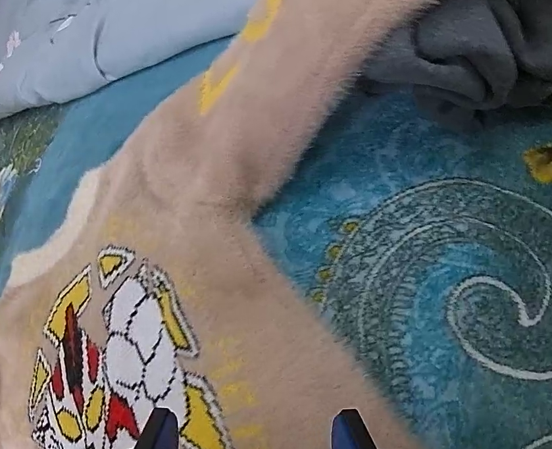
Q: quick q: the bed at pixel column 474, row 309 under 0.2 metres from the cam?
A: yes
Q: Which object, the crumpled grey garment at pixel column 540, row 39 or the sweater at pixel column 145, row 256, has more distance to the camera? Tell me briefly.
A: The sweater, by depth.
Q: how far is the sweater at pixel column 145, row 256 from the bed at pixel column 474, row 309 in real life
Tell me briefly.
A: Roughly 0.200 metres.
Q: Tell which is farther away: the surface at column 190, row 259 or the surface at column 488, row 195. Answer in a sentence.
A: The farther one is the surface at column 190, row 259.
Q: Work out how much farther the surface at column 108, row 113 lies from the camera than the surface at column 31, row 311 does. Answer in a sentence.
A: It's 0.147 metres deeper.
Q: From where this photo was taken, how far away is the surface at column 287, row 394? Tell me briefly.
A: 0.165 metres, roughly.
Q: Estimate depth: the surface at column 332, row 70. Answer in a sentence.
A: It's 0.169 metres away.
